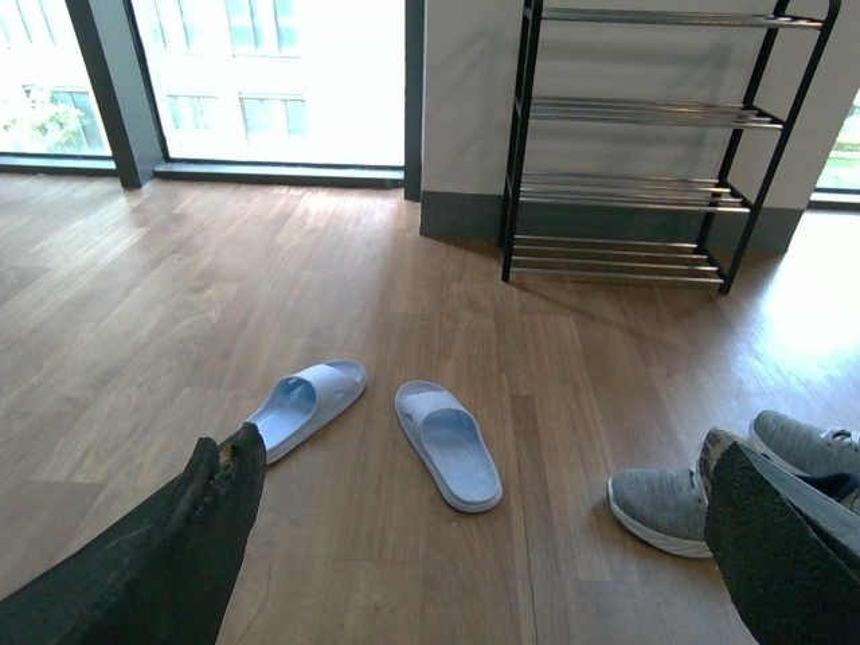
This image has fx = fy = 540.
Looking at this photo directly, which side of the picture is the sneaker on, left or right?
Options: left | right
right
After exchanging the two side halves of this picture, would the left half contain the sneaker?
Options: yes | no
yes
